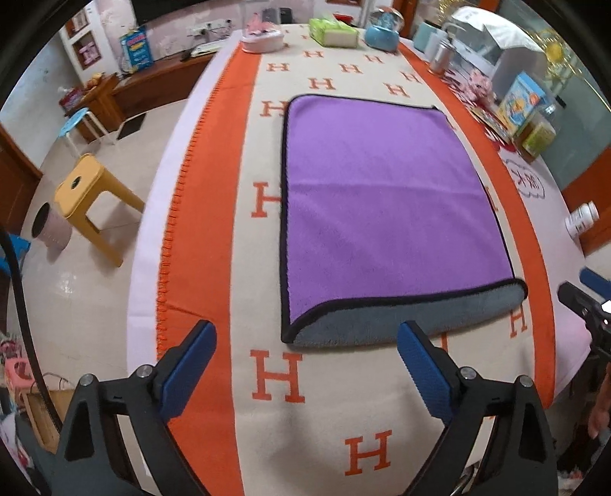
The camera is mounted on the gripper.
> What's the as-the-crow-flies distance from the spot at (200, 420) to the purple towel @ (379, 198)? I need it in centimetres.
28.9 centimetres.
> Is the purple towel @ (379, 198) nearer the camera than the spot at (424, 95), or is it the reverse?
The purple towel @ (379, 198).
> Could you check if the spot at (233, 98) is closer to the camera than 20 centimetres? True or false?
False.
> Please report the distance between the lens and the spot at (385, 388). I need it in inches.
7.1 inches.
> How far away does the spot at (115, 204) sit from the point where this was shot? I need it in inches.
43.0 inches.
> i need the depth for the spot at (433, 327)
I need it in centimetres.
18.3 centimetres.
